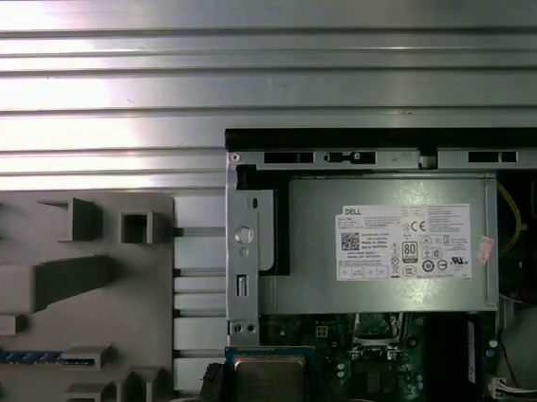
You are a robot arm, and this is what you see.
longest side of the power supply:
110 mm
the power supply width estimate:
78 mm
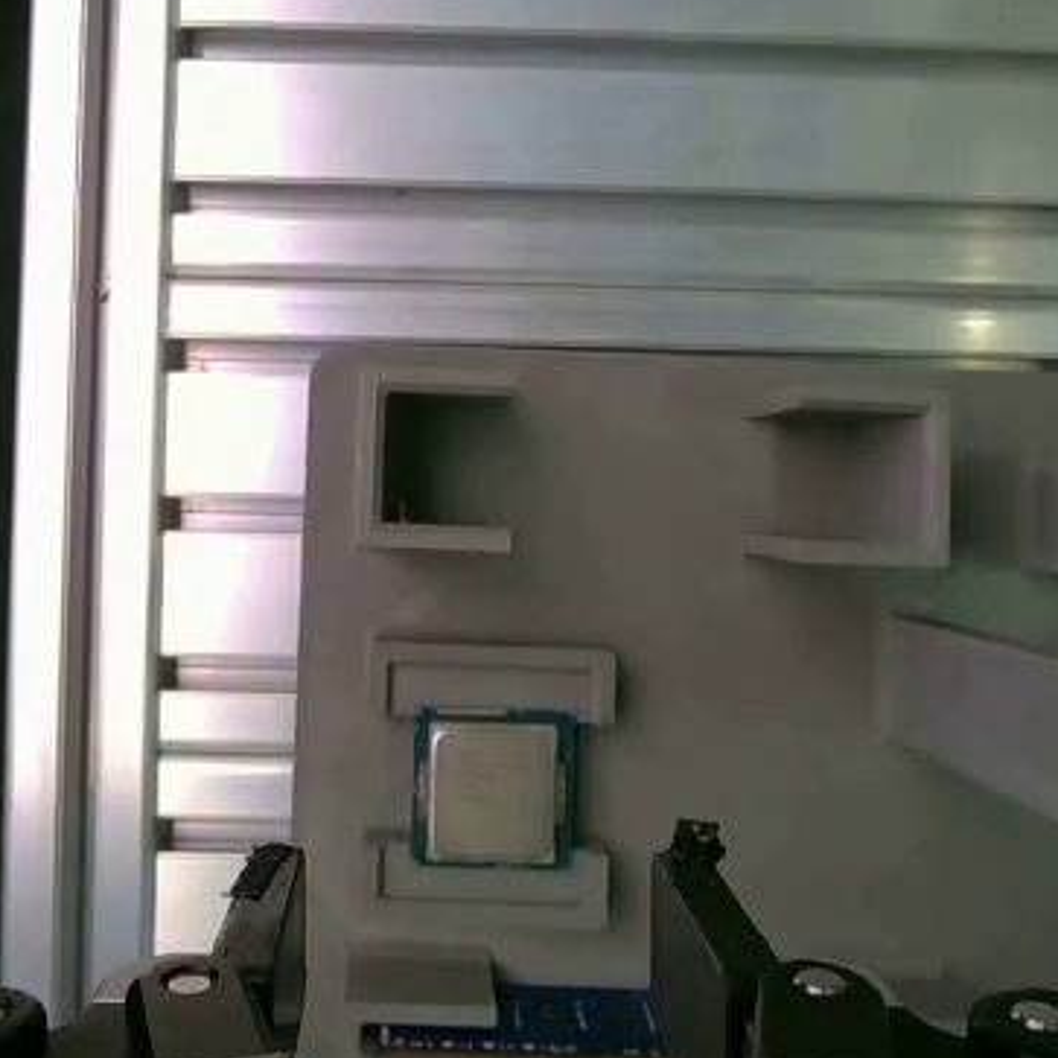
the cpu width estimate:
38 mm
